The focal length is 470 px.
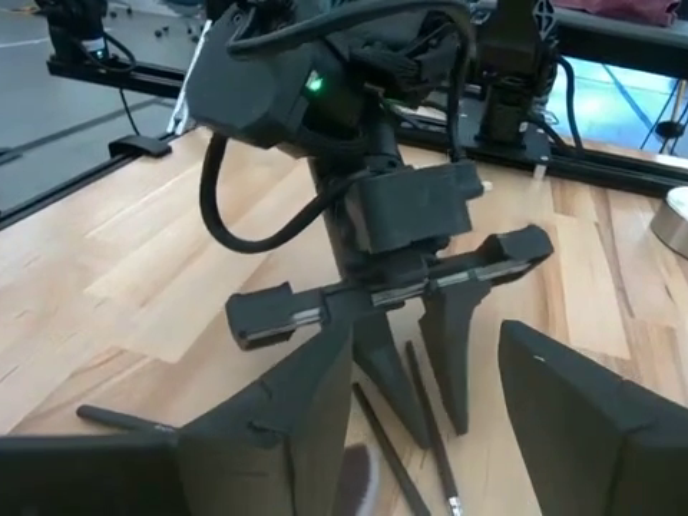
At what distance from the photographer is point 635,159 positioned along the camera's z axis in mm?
563

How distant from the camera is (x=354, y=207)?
21.9cm

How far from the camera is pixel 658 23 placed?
29.57 inches

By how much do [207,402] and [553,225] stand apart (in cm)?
35.4

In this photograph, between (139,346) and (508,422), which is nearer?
(508,422)

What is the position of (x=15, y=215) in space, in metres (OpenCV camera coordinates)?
(-0.259, -0.033, 0.391)

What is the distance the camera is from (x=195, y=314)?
310 millimetres

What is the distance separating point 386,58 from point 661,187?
46.7cm

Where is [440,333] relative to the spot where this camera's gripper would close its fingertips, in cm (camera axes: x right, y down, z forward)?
(3.1, 2.1, 13.6)

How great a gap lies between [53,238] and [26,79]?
10.527ft

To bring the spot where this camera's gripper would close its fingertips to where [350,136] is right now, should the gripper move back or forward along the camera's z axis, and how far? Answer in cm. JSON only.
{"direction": "forward", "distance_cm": 11.7}

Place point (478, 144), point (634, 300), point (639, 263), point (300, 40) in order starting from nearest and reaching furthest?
point (300, 40) → point (634, 300) → point (639, 263) → point (478, 144)

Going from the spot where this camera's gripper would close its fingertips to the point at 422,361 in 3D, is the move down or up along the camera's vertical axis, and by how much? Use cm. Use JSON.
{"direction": "down", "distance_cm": 4.6}

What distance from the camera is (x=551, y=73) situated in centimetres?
50.6

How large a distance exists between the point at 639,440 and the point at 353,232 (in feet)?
0.593

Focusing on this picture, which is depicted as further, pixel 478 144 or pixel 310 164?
pixel 478 144

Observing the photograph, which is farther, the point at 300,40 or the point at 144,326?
the point at 144,326

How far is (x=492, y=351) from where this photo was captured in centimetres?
29.7

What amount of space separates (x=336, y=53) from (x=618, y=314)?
0.929 feet

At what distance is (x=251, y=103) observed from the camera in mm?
189

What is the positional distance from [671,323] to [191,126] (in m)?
0.528

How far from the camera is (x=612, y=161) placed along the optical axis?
0.555m

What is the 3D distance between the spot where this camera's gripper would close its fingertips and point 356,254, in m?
0.132

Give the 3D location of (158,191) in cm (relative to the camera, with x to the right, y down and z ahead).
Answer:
(-16.8, -6.1, 44.1)

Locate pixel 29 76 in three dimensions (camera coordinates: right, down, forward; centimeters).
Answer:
(-188.4, -109.3, 297.1)

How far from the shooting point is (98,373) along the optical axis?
26.7 centimetres

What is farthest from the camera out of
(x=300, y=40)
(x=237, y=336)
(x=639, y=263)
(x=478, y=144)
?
(x=478, y=144)
